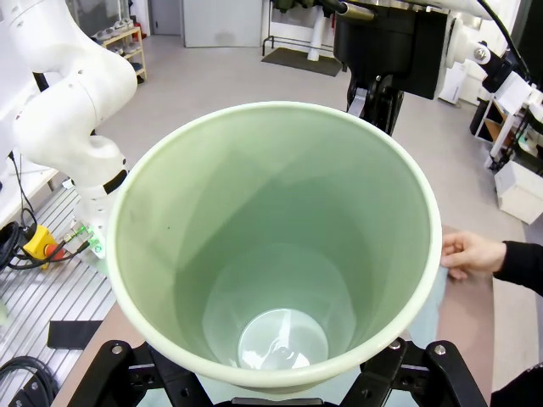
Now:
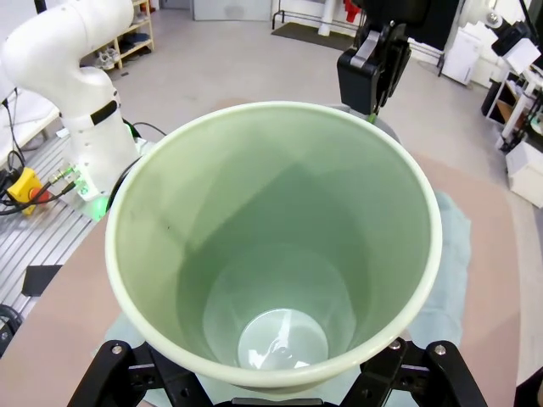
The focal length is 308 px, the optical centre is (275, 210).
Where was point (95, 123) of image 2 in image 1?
[108, 192]
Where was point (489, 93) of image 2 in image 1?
[477, 112]
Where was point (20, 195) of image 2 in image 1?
[36, 252]
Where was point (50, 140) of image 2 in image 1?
[56, 191]
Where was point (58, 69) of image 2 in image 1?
[71, 146]
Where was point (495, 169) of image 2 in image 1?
[485, 189]
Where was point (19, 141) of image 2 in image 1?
[28, 193]
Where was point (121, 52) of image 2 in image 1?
hidden
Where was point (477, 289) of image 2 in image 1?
[456, 336]
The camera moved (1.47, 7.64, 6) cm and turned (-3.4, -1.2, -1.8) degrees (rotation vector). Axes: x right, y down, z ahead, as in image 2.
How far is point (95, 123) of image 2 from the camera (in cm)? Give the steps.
Same point in image 1: (108, 192)
Lens distortion: too large to triangulate
Estimated depth ≈ 45.6 cm
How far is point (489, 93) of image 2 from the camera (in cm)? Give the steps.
Same point in image 1: (477, 112)
Lens distortion: too large to triangulate
Estimated depth ≈ 227.7 cm
